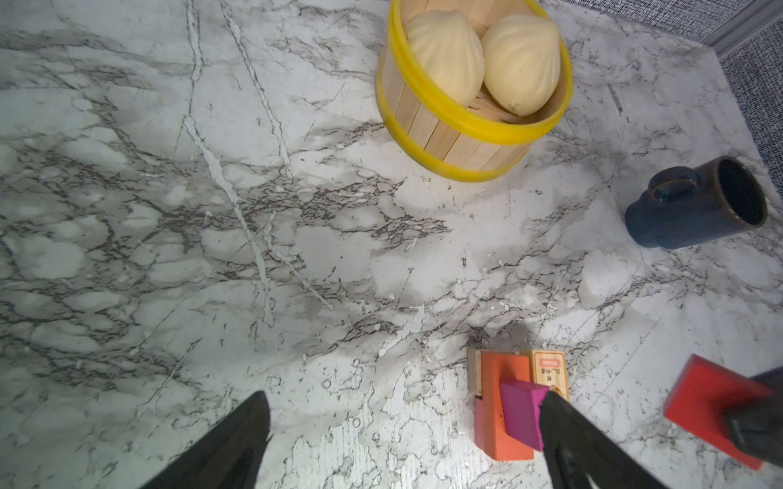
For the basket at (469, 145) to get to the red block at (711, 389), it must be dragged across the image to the right.
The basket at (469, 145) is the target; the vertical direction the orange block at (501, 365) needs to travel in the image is up.
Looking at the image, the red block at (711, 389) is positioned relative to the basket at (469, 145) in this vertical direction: down.
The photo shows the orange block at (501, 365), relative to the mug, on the left.
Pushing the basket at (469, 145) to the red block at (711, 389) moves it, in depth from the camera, closer
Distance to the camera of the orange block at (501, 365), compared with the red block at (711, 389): farther.
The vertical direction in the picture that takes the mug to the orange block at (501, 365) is down.
